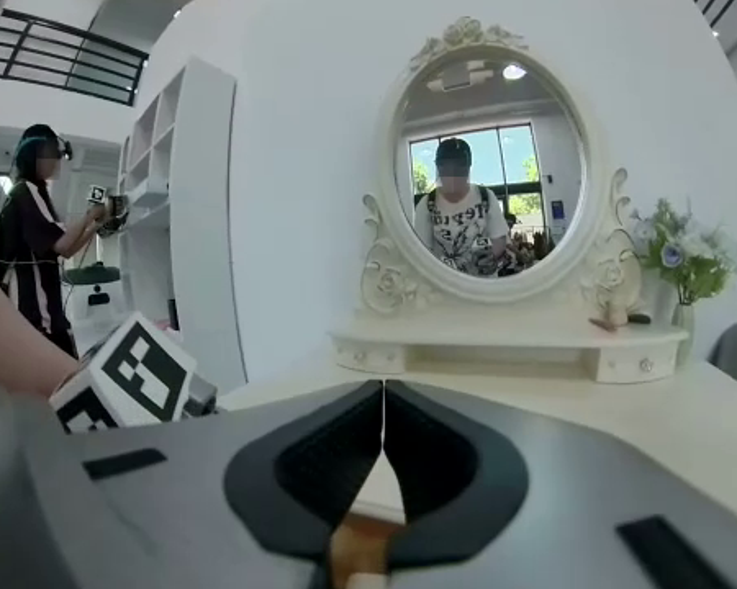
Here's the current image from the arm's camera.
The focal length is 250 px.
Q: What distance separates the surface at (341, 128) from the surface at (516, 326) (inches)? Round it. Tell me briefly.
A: Best guess: 26 inches.
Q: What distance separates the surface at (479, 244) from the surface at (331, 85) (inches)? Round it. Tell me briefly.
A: Best guess: 25 inches.
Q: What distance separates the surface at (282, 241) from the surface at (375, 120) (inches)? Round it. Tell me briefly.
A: Best guess: 18 inches.
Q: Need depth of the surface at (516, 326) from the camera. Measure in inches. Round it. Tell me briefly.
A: 18 inches.
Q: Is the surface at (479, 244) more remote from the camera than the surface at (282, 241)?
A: No.
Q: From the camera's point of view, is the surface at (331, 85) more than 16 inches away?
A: Yes.
